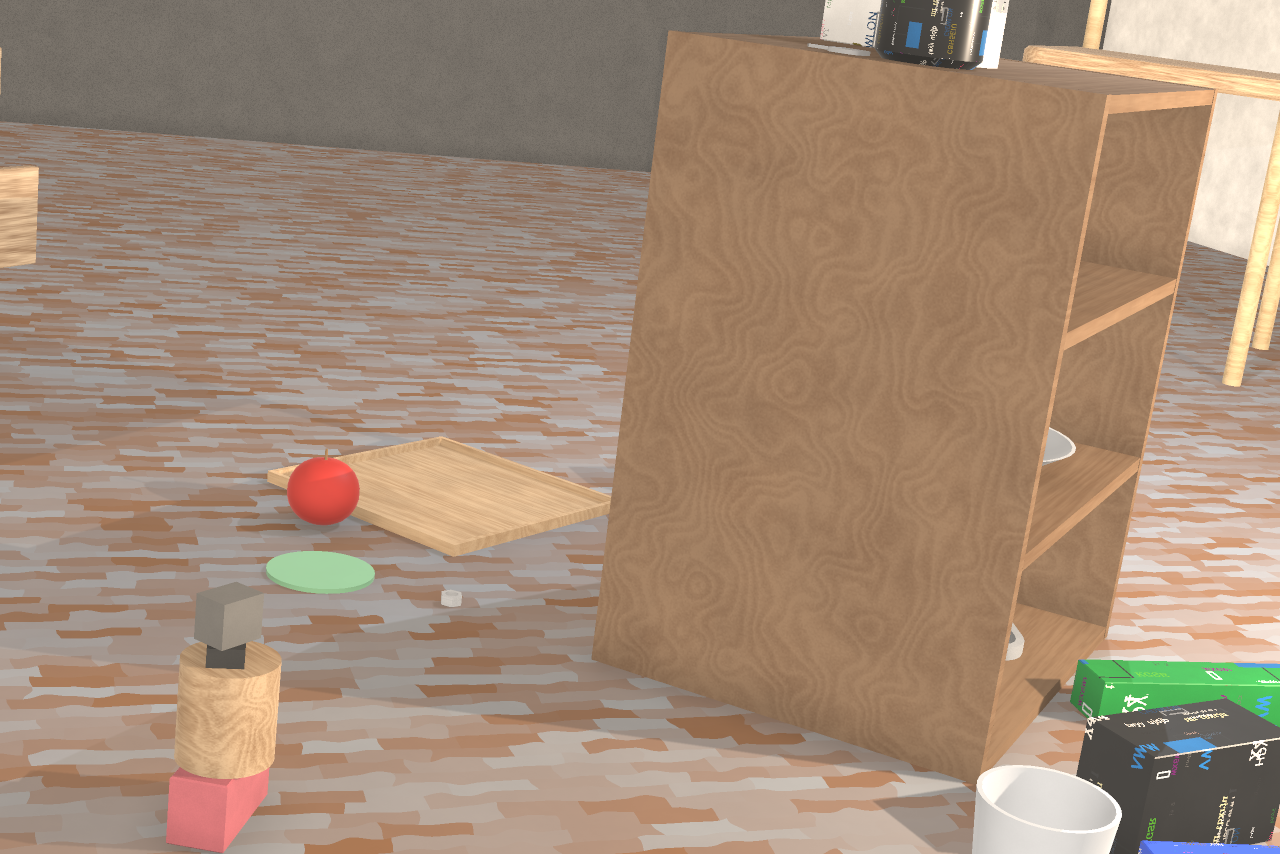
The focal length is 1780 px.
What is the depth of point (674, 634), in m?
1.336
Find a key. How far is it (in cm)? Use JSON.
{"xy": [841, 50], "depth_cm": 124.2}
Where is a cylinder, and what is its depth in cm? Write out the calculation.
Position in the image: (227, 713)
Opposite edges: (177, 706), (277, 712)
Apparent size = √((277 - 177)² + (712 - 706)²) = 100 px
Physical size ≈ 5.7 cm
Depth = focal length × physical size / apparent size = 1780 × 5.7 / 100 = 101.5 cm
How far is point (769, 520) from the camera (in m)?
1.282
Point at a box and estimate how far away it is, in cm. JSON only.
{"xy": [1186, 773], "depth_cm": 114.8}
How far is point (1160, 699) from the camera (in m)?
1.373
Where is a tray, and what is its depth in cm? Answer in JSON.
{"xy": [460, 495], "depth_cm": 172.2}
